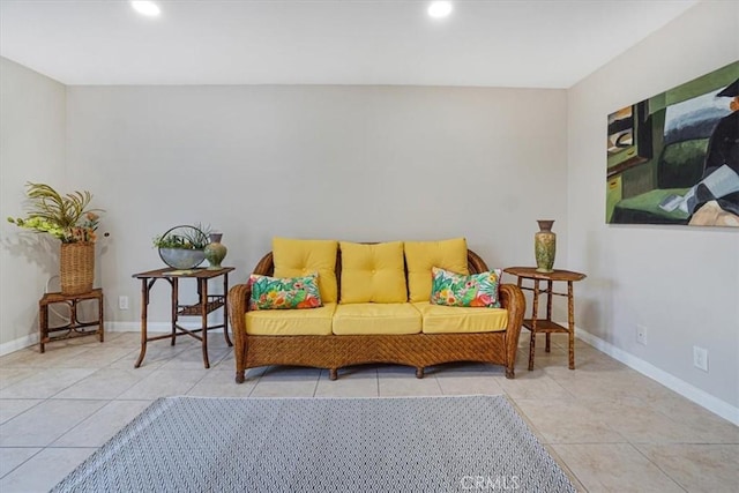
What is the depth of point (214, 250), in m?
2.984
